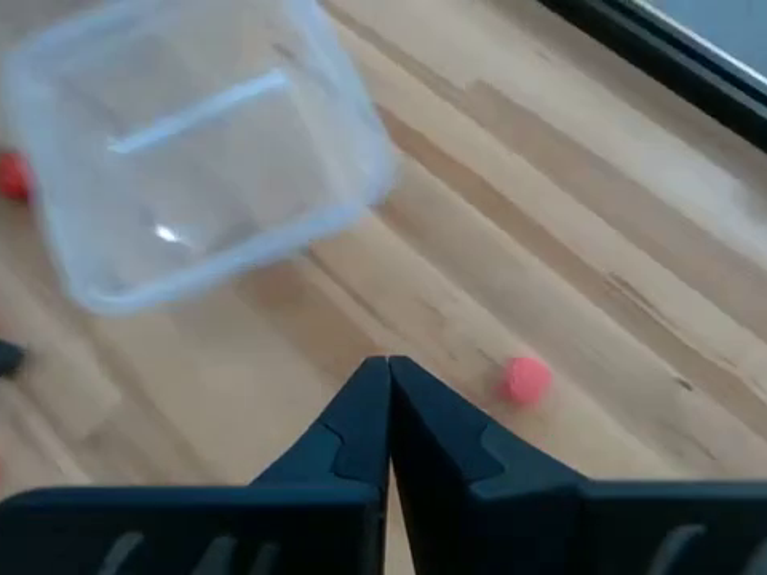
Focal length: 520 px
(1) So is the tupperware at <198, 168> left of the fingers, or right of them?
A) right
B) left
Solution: B
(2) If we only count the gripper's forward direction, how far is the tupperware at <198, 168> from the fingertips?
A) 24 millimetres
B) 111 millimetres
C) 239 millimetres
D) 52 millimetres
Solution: C
